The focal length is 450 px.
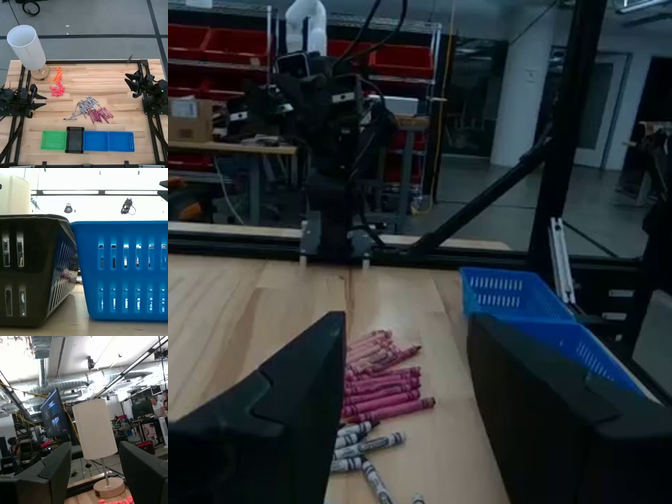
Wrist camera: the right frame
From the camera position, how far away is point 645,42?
5.173 meters

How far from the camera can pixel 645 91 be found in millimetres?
5303

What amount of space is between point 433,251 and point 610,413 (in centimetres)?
76.1

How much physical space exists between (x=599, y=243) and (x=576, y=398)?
13.604 feet

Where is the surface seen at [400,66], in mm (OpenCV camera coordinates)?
(-151, -1403, 3442)

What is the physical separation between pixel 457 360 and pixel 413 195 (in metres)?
3.183

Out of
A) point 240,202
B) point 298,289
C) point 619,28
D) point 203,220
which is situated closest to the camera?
point 298,289

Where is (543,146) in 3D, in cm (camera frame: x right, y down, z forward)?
(19.8, -17.1, 76.2)

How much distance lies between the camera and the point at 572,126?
74.9 centimetres

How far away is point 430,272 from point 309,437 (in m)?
0.726

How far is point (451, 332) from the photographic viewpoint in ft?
1.950

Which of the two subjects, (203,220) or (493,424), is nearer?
(493,424)

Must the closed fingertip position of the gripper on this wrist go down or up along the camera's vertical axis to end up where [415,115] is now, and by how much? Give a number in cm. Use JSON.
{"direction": "up", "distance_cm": 79.8}

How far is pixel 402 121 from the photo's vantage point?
8.356 feet

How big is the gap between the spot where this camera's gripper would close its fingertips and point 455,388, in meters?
0.390

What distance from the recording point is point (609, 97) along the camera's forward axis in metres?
5.355

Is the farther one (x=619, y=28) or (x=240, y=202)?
(x=619, y=28)

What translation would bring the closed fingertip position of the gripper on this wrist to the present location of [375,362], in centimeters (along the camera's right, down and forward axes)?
(-4.7, 10.0, 38.4)

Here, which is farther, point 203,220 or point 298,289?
point 203,220

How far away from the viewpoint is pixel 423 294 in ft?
2.283

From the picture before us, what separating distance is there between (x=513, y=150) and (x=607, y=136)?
43.56 inches

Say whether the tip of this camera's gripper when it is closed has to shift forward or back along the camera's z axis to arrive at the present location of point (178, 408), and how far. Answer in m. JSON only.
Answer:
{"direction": "forward", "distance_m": 0.278}

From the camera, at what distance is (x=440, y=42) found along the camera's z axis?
3.487 meters

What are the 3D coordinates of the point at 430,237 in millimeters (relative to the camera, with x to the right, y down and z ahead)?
(16, -25, 799)

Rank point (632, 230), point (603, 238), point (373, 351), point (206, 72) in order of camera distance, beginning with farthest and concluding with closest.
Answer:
point (632, 230), point (603, 238), point (206, 72), point (373, 351)

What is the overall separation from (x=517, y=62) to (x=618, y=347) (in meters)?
5.013

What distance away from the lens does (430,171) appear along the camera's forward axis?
390.5cm
